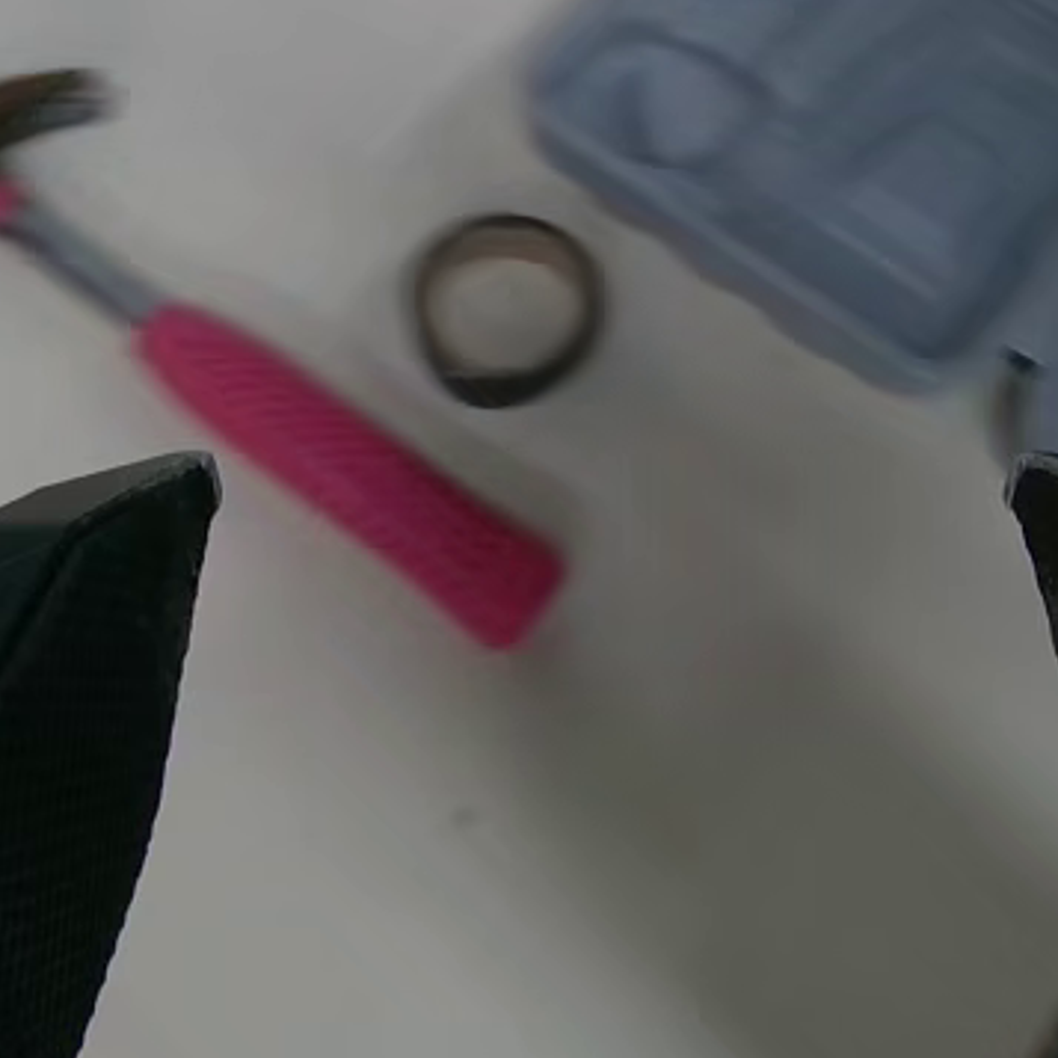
Input: Estimate the tape roll's real width, not how big it looks in the image.
Output: 0.042 metres
Input: which one is more distant the hammer near (481,567) or the tape roll
Output: the tape roll
Input: distance from the hammer near (481,567) to the tape roll near (487,241)?
Output: 0.078 metres
